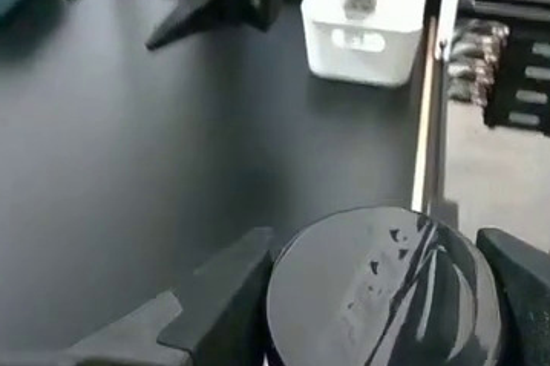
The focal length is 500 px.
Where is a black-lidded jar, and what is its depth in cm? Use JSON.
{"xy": [383, 311], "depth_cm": 8.4}
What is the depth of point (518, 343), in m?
0.09
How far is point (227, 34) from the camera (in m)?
0.65
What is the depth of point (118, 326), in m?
0.06
